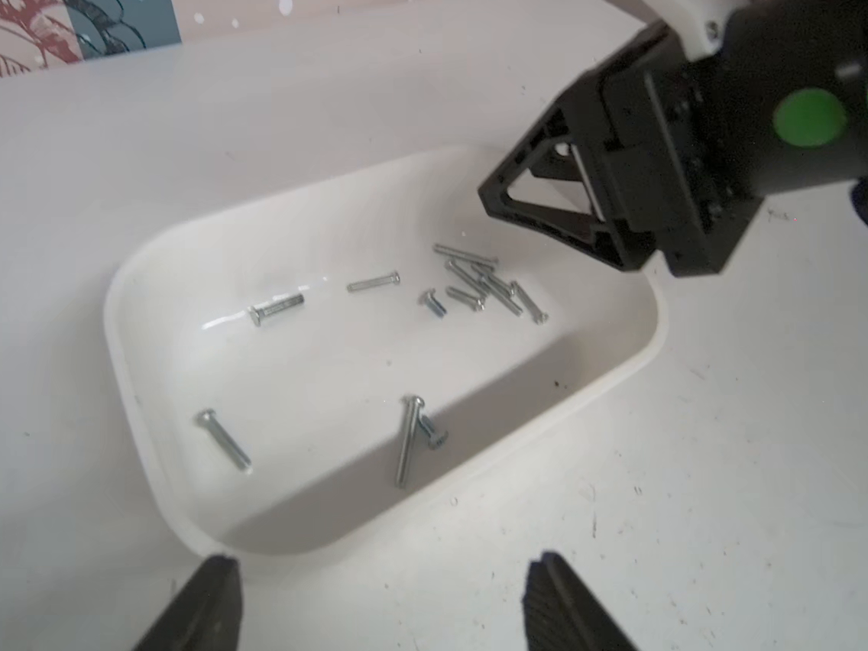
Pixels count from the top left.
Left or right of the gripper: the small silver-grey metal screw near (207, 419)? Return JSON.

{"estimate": "left"}

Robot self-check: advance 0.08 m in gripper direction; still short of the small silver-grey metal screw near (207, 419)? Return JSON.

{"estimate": true}

